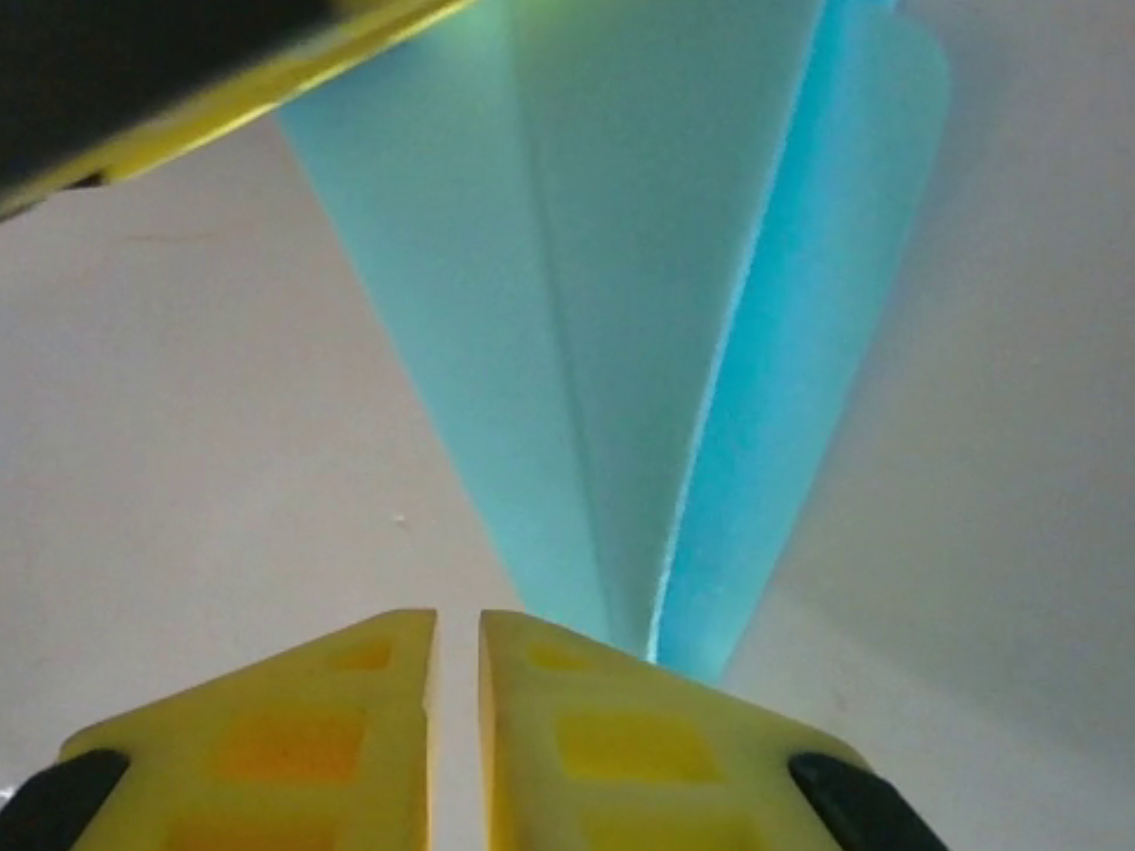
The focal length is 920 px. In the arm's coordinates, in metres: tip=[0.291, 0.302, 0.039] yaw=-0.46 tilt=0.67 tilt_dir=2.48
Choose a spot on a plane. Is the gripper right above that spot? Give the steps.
Plane: pixel (639, 298)
Where the gripper would land: (591, 540)
Offset right in the image: about 0.004 m
Offset up in the image: about 0.032 m
Image right, in the arm's axes = (cos(yaw), sin(yaw)) = (cos(-0.46), sin(-0.46)) = (0.896, -0.444)
Image up, in the arm's axes = (-sin(yaw), cos(yaw)) = (0.444, 0.896)
Move = offset right * image right + offset up * image up = 0.004 * (0.896, -0.444) + 0.032 * (0.444, 0.896) = (0.018, 0.027) m
New position = tip + move = (0.291, 0.302) + (0.018, 0.027) = (0.309, 0.329) m
Distance to move = sqrt(0.018^2 + 0.027^2) = 0.032 m
Lined up (within 0.02 m)? 0.032 >= 0.02, so no
